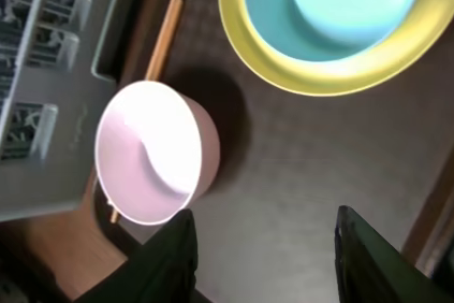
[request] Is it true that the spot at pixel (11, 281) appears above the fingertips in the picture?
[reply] No.
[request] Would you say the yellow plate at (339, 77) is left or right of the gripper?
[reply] From what I can see, right.
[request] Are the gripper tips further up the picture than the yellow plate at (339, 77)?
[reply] No.
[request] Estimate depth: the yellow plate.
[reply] It's about 254 millimetres away.
